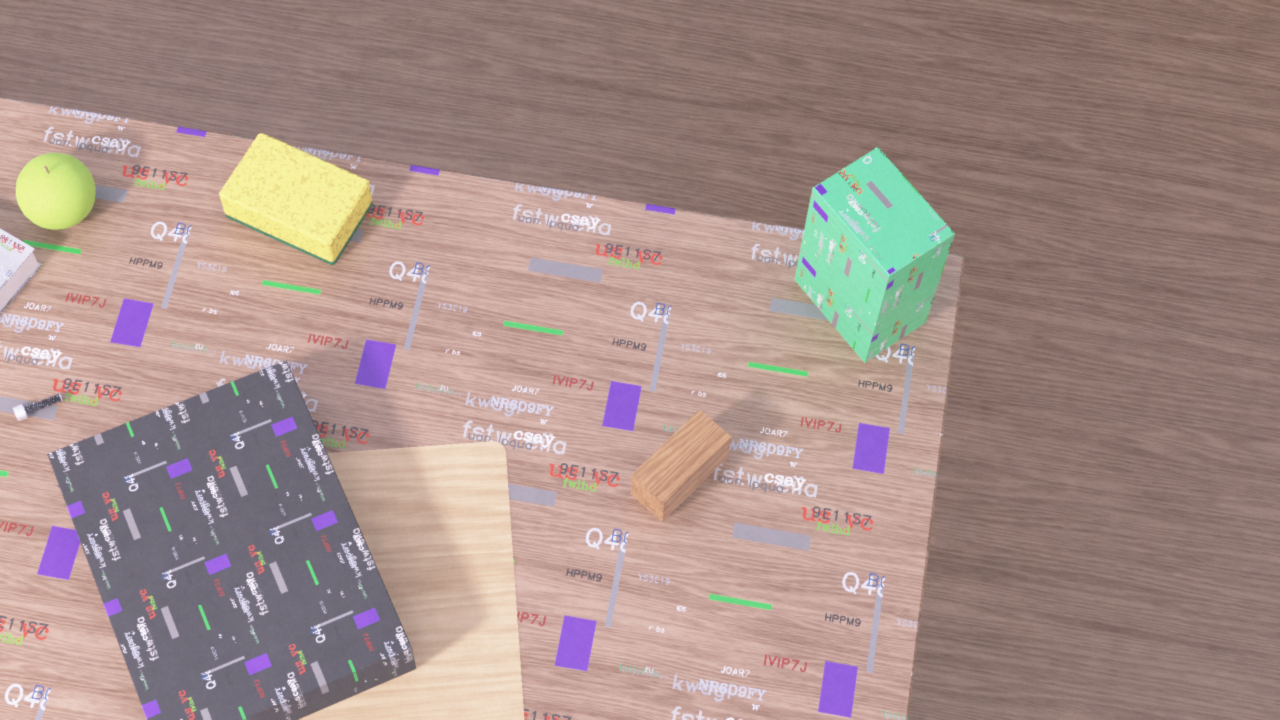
Prompt: Depth reading at the sponge at pixel (296,198)? Give it in feet. Leave out the unit.
Response: 5.9

Prompt: What is the true 3D distance from the box at pixel (231,557) to the spot at pixel (314,591)? Give it in feet. Leave out the unit.
Response: 0.2

Prompt: Tell me the distance from the viewpoint to the bolt at pixel (30,408). Give it in feet. Leave out the unit.
Response: 5.7

Prompt: Estimate the distance that separates the spot at pixel (888,502) and the sponge at pixel (296,198). Give it in feet. Leave out the unit.
Response: 1.8

Prompt: If I'm looking through this camera, how far away is the block at pixel (680,465)? Give it in feet. Leave out the unit.
Response: 5.6

